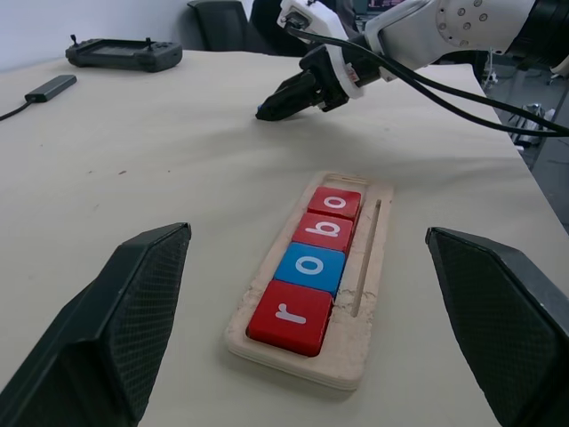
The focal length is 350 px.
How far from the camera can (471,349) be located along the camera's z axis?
0.263 ft

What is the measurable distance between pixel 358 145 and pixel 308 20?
130mm

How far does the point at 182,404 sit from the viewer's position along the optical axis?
0.415 feet

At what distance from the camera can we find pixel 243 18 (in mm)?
1317

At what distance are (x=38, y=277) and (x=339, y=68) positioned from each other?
0.279 meters

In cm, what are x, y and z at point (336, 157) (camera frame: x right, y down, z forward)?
(4.3, -5.1, 30.2)

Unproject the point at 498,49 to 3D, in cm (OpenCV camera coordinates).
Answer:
(16.9, -13.3, 27.7)

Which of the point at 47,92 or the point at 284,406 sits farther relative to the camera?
the point at 47,92

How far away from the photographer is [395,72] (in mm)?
300

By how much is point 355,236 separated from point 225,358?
0.098 meters

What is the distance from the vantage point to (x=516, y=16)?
25.4 centimetres

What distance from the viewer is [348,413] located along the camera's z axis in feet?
0.413

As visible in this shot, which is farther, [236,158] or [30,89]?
[30,89]

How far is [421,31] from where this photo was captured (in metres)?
0.284

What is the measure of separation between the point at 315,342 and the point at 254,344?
0.025 meters

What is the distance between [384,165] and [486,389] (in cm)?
23.0

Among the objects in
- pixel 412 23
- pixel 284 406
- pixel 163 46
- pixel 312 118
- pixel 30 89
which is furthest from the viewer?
pixel 163 46

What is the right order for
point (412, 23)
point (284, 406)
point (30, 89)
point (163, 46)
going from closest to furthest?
1. point (284, 406)
2. point (412, 23)
3. point (30, 89)
4. point (163, 46)

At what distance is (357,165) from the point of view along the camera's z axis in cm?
28.8

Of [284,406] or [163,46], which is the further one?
[163,46]

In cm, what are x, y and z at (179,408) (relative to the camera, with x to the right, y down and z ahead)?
(-3.8, 6.9, 12.4)

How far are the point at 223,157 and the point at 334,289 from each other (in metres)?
0.182

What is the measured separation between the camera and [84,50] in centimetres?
61.5
